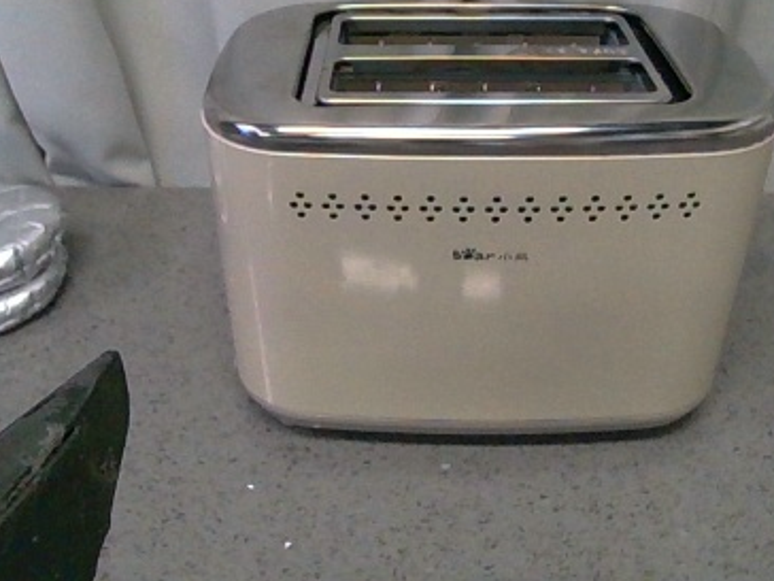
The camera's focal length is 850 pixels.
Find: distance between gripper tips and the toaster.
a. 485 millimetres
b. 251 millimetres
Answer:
b
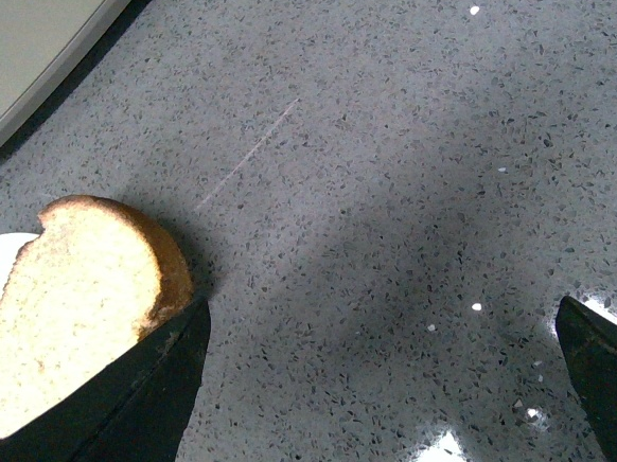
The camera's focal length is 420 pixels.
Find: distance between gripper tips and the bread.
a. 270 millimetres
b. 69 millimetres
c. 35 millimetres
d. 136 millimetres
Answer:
d
